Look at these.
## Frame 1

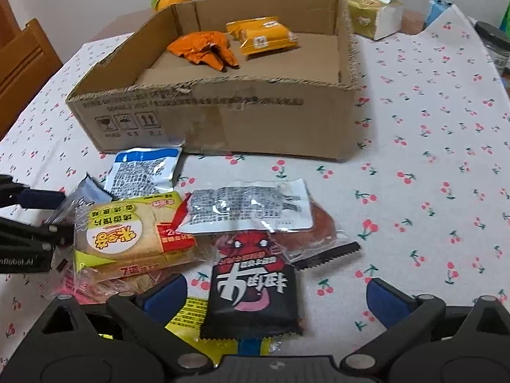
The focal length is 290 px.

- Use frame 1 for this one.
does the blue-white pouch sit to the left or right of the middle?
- Left
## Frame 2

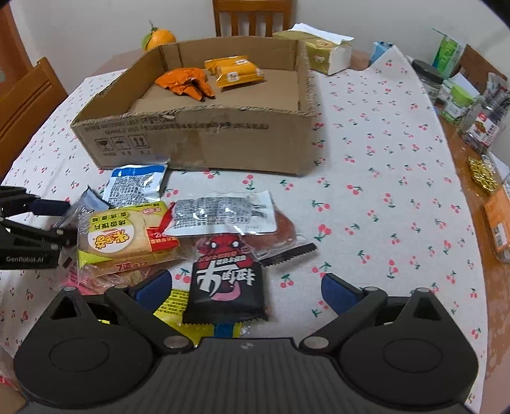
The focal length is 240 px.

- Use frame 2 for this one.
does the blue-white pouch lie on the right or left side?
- Left
